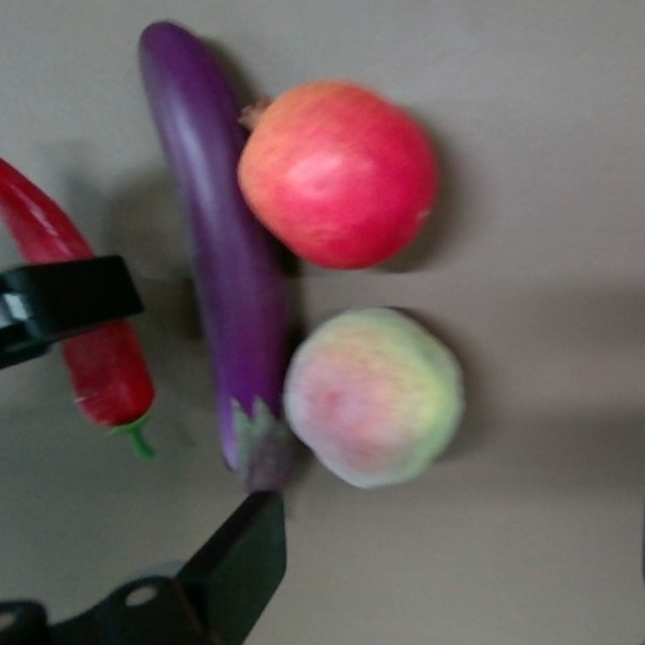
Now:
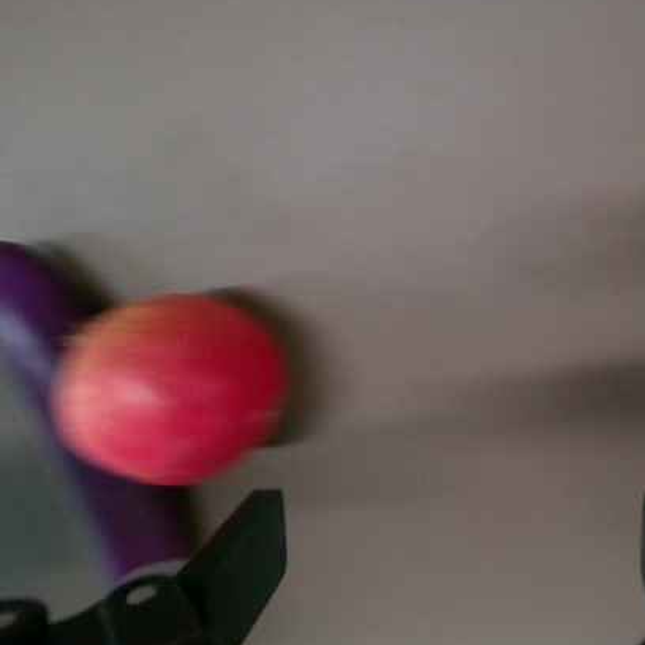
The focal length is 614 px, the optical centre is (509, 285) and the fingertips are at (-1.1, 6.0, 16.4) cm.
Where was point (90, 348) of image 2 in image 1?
[273, 118]
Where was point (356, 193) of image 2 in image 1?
[527, 21]
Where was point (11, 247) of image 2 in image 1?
[181, 30]
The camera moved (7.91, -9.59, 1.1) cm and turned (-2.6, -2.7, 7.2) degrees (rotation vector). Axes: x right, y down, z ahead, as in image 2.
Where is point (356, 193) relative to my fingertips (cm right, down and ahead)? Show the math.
Match in image 1: (527, 21)
Lens distortion: small
With the camera's turn undone = (527, 21) rotated by (2.6, 2.7, -7.2) degrees = (521, -15)
Parallax in y = -15 - 193 = -208 px
Pixels from centre = -15 - 285 = -300 px
Depth = (focal length * move down - pixels from centre * move ahead) / parallax = (614 * (-9.59) - (-300) * 1.1) / (-208) = (-5888.26 - (-330)) / (-208) = -5558.26 / (-208) = 26.7 cm
Right of the camera = (x - centre x) * depth / focal length = (356 - 509) * 26.7 / 614 = -6.7 cm
Down from the camera = (y - centre y) * depth / focal length = (193 - 285) * 26.7 / 614 = -4.0 cm
From the fingertips = (right, down, depth) - fingertips = (-6.7, -4.0, 26.7) - (-1.1, 6.0, 16.4) = (-5.6, -10.0, 10.3) cm
Between the fingers? no
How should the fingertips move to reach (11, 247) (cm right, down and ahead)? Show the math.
Match in image 1: (181, 30)
Lens distortion: small
With the camera's turn undone = (181, 30) rotated by (2.6, 2.7, -7.2) degrees = (181, 45)
Parallax in y = 45 - 247 = -202 px
Pixels from centre = 45 - 285 = -240 px
Depth = (focal length * move down - pixels from centre * move ahead) / parallax = (614 * (-9.59) - (-240) * 1.1) / (-202) = (-5888.26 - (-264)) / (-202) = -5624.26 / (-202) = 27.8 cm
Right of the camera ≈ -22.8 cm
Down from the camera ≈ -1.8 cm
From the fingertips = (right, down, depth) - fingertips = (-22.8, -1.8, 27.8) - (-1.1, 6.0, 16.4) = (-21.7, -7.8, 11.4) cm
Between the fingers? no
